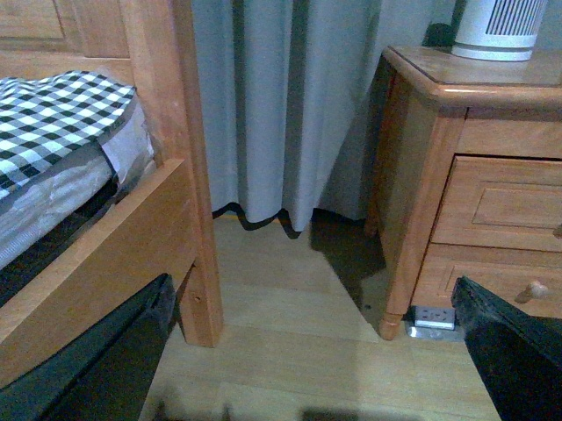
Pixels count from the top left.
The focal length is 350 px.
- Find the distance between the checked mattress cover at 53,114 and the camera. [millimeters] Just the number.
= 318
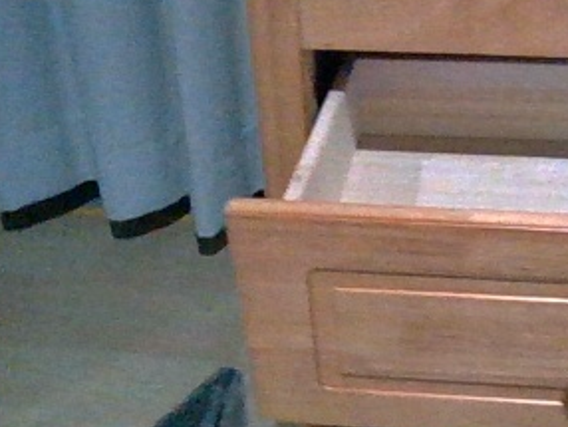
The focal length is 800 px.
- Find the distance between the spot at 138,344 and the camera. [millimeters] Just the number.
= 919
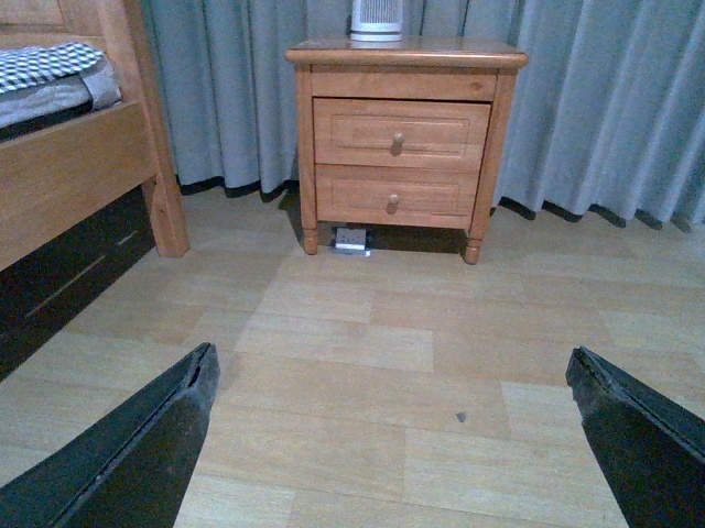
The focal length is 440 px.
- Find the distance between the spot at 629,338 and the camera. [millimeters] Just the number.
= 877
